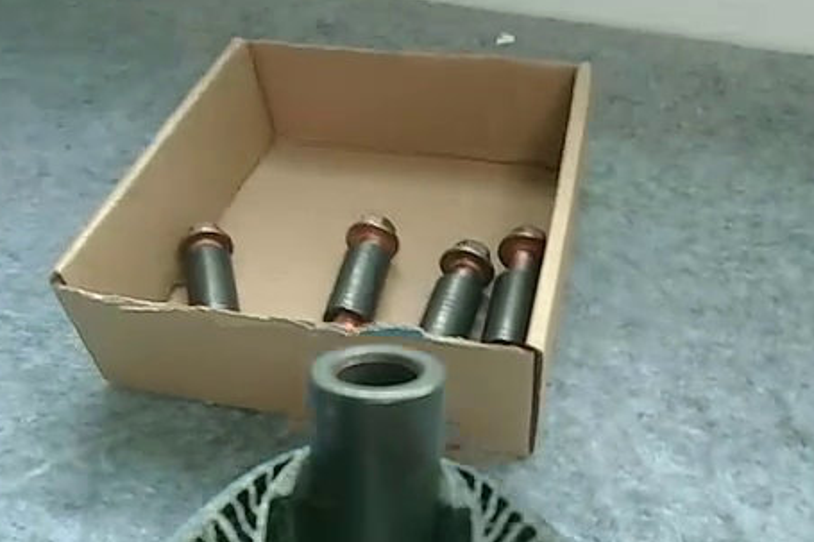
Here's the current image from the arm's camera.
1. I need the width of the brown cardboard box. Report lengths in centimeters. Answer in a sentence.
The physical width of the brown cardboard box comes out to 15.5cm.
2. The upright black cylindrical sleeve or the brown cardboard box: which one is nearer the camera? Answer in a sentence.
Comparing the upright black cylindrical sleeve with the brown cardboard box, the nearer to the camera is the upright black cylindrical sleeve.
3. How far apart, point to point, are the brown cardboard box at (276, 360) and the upright black cylindrical sleeve at (376, 449) in centimeters? Answer in a sentence.
The distance from the brown cardboard box to the upright black cylindrical sleeve is 14.9cm.
